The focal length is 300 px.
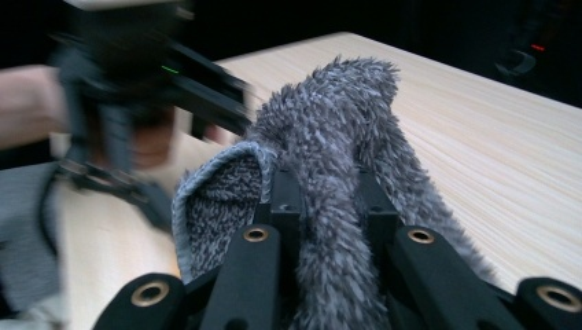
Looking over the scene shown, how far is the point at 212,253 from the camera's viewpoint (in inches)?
3.75

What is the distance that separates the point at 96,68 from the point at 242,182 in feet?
0.419

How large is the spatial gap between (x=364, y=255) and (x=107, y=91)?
0.164 meters

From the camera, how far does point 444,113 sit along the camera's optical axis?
402 mm

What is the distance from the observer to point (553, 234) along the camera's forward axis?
0.798 ft

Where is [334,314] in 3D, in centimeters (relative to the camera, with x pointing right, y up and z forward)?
(0.9, -3.2, 6.3)

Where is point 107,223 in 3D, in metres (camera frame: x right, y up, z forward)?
(-0.163, -0.052, 0.265)

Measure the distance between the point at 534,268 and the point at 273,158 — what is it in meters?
0.239

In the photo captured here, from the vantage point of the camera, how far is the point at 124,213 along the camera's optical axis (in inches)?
10.74

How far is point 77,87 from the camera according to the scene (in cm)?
15.8

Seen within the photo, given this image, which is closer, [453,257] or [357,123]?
[453,257]

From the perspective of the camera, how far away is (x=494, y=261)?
0.739ft

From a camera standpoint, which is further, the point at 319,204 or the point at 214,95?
the point at 214,95

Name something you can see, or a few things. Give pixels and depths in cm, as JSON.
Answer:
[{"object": "cloth", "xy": [330, 138], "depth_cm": 8.9}]

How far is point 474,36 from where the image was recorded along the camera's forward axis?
53.82 inches

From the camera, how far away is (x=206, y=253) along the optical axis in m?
0.095

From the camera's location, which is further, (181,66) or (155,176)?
(155,176)
